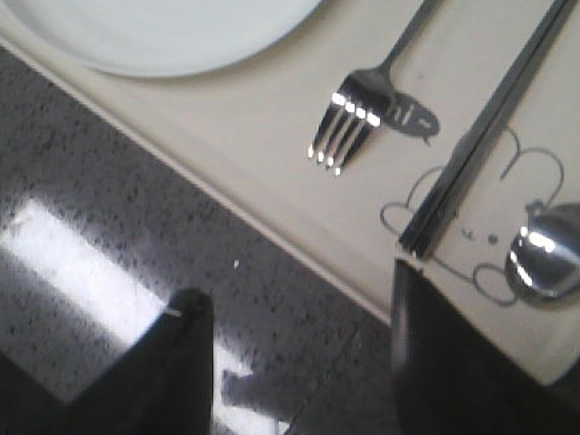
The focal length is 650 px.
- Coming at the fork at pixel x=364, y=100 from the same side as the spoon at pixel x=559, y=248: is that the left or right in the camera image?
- Right
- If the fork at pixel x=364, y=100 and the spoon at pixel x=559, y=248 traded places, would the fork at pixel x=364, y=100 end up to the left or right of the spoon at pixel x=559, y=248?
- Right
